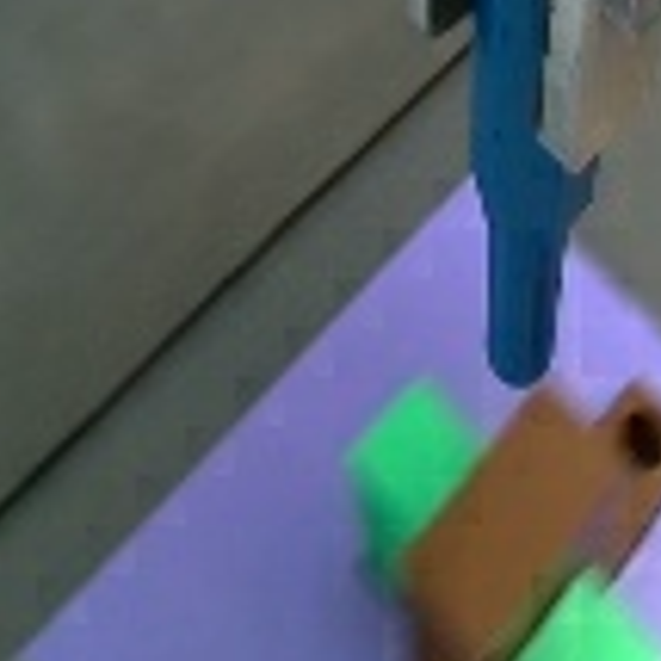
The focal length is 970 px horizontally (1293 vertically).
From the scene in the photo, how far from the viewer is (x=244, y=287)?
0.47m

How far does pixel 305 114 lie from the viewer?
0.47m

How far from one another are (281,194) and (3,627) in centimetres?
18.3

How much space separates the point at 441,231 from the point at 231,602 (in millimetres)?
140

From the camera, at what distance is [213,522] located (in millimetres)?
358

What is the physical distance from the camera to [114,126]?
0.44 m

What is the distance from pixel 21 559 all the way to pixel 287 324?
133 millimetres

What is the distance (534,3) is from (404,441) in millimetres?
173

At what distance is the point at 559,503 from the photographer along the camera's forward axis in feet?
0.85

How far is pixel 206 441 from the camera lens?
436 millimetres

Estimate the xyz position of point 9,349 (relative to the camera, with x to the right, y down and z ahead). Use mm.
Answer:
(-132, 5, 424)

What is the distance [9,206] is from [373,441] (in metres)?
0.20

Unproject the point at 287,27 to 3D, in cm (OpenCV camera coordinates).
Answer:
(-2.0, -11.0, 46.8)

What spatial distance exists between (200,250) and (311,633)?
0.550 ft

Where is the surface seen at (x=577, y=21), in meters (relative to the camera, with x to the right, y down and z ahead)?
(0.032, -0.030, 0.120)

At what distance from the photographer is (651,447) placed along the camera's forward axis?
1.149 feet

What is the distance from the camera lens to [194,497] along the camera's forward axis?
0.36m

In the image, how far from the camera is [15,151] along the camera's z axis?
0.42 meters

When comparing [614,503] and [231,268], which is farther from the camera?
[231,268]
